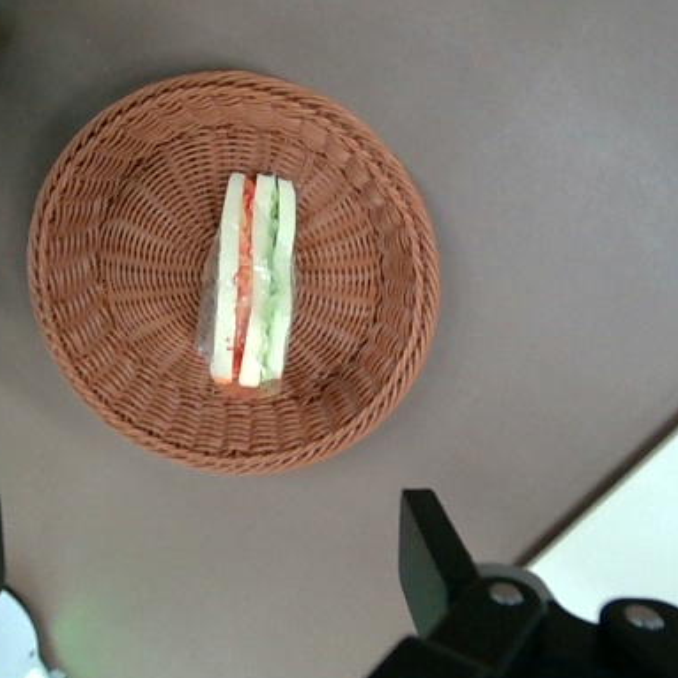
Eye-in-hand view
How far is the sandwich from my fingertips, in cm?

28.5 centimeters

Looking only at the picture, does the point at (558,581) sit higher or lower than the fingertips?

lower

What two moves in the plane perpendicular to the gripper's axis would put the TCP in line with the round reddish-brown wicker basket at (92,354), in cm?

13.9 centimeters left and 7.1 centimeters down

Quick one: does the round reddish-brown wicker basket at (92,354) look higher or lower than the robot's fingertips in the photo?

higher

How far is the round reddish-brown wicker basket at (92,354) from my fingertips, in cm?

39.5 centimeters

